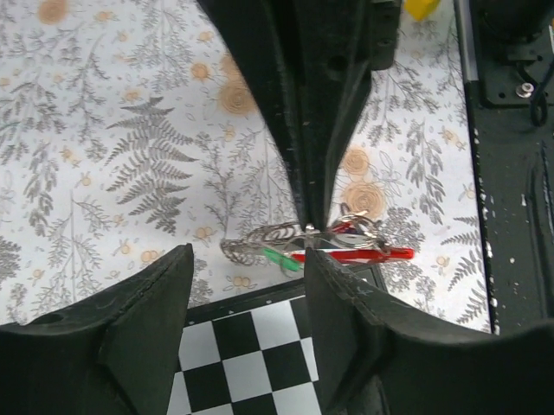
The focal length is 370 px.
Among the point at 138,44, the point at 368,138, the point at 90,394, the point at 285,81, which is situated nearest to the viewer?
the point at 90,394

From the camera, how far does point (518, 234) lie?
36.5cm

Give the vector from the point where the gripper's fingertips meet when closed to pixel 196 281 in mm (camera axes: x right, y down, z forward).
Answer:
(-66, 53, 213)

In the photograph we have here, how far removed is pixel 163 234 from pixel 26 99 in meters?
0.235

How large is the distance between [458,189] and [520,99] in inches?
4.40

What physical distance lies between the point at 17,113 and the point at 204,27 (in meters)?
0.238

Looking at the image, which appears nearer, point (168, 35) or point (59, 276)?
point (59, 276)

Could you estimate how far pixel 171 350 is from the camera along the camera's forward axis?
0.119 metres

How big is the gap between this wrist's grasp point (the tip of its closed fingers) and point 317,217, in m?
0.039

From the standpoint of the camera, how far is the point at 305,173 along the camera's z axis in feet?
0.509

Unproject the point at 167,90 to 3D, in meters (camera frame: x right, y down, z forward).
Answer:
(-0.123, -0.131, 0.408)

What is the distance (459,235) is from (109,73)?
412mm

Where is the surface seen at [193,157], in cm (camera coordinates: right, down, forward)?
(-8.9, -5.3, 39.0)

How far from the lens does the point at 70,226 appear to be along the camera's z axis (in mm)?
375

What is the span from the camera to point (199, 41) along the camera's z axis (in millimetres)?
421

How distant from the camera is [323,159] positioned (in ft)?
0.490

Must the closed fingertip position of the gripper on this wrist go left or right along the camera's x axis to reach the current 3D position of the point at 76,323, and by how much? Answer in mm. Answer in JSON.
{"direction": "left", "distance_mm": 26}

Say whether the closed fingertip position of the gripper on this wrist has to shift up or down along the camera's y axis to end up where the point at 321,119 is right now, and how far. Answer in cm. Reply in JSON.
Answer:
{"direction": "up", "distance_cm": 5.3}

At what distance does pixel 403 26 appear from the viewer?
1.375ft

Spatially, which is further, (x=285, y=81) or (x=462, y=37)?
(x=462, y=37)

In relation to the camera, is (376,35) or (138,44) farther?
(138,44)

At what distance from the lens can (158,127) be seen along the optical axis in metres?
0.398

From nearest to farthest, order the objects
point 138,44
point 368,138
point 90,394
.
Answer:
point 90,394, point 368,138, point 138,44

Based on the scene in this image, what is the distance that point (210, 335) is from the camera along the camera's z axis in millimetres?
329

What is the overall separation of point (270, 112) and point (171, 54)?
1.089 ft

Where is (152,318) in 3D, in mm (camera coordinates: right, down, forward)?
(-33, 29, 96)

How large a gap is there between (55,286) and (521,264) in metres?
0.453
